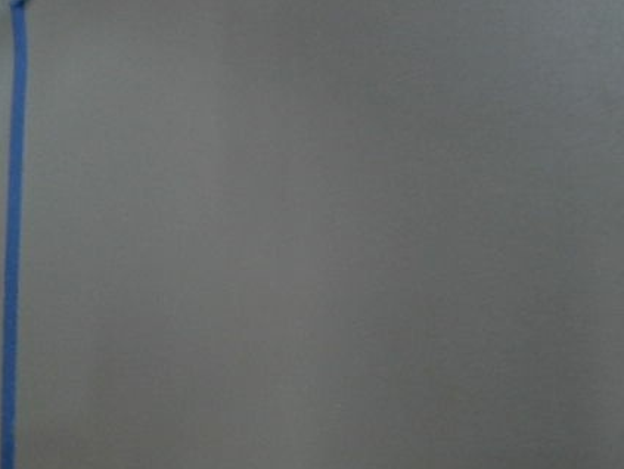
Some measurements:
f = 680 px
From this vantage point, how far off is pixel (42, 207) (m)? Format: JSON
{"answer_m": 0.426}
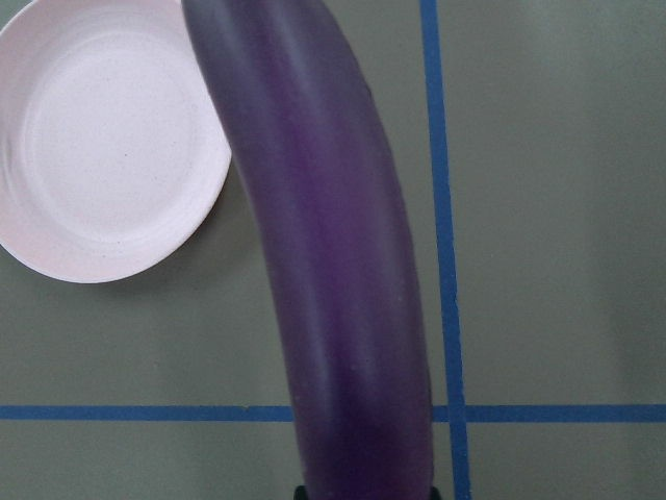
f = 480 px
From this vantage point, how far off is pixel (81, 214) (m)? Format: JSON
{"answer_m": 0.342}
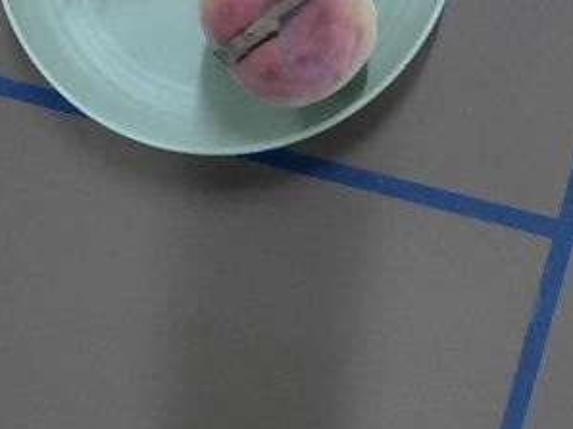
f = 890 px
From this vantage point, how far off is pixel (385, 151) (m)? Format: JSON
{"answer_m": 0.440}
